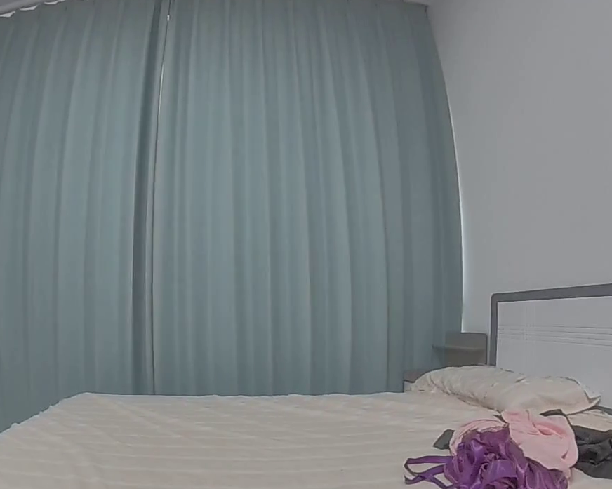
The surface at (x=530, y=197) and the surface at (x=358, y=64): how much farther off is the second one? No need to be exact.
about 2 feet
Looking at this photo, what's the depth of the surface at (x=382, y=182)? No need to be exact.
about 7 feet
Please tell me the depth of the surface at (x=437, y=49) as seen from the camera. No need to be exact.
about 8 feet
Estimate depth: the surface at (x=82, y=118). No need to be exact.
about 6 feet
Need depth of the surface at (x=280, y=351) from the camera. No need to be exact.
about 6 feet
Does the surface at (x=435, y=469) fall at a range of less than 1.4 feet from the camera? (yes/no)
no
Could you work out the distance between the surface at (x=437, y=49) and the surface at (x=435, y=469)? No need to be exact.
about 8 feet
